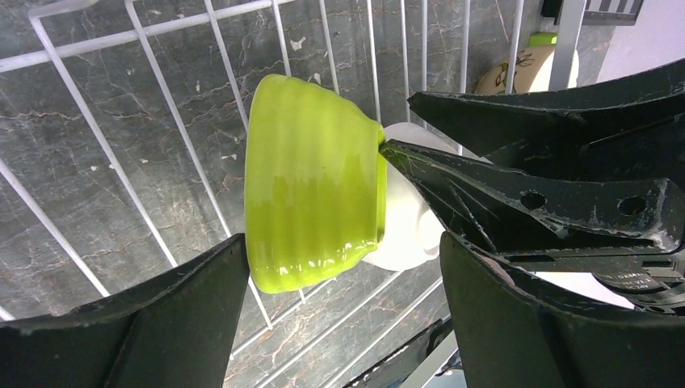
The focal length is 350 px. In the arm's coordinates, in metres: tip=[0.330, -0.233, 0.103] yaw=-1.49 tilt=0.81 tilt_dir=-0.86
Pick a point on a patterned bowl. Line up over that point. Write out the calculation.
Patterned bowl: at (315, 162)
Where the gripper would land: (343, 238)
Offset right in the picture: about -0.004 m
Offset up in the picture: about 0.033 m
Picture right, in the arm's axes = (cos(yaw), sin(yaw)) = (cos(-1.49), sin(-1.49)) = (0.081, -0.997)
Picture up, in the arm's axes = (-sin(yaw), cos(yaw)) = (0.997, 0.081)
Move = offset right * picture right + offset up * picture up = -0.004 * (0.081, -0.997) + 0.033 * (0.997, 0.081) = (0.033, 0.007) m
Goal = tip + move = (0.330, -0.233) + (0.033, 0.007) = (0.363, -0.226) m
Distance to move = sqrt(0.033^2 + 0.007^2) = 0.034 m
Lined up already (within 0.02 m)? 0.034 >= 0.02, so no
